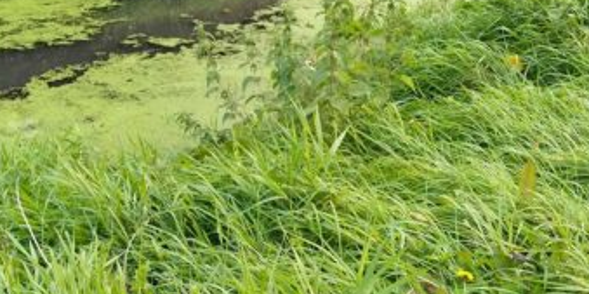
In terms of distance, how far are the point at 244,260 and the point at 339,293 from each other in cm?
27

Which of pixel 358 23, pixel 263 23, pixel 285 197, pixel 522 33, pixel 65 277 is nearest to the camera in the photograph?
pixel 65 277

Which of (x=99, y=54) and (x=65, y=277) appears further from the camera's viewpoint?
(x=99, y=54)

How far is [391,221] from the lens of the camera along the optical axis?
257 cm

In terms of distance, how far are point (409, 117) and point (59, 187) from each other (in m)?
1.33

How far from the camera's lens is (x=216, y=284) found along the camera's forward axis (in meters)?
2.38

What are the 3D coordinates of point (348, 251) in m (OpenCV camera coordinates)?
(0.14, 0.26, 2.50)

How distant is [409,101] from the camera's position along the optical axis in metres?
3.76

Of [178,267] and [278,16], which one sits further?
[278,16]

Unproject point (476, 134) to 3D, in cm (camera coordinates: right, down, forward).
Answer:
(61, -4, 334)

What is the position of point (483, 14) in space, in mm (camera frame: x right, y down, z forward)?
(859, -602, 4491)

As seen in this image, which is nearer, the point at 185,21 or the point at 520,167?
the point at 520,167

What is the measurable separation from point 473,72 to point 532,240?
1.56m

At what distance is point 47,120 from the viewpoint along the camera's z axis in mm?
4116

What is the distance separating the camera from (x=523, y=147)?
319cm

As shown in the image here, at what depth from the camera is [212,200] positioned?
286cm

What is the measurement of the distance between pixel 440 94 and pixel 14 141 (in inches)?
66.3

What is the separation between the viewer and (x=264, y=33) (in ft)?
17.9

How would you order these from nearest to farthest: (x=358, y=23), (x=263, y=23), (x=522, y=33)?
(x=358, y=23) → (x=522, y=33) → (x=263, y=23)

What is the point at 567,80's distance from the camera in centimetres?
388

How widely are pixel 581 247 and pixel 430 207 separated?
0.46 metres

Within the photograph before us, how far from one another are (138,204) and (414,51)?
174 cm

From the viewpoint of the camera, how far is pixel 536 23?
4372mm
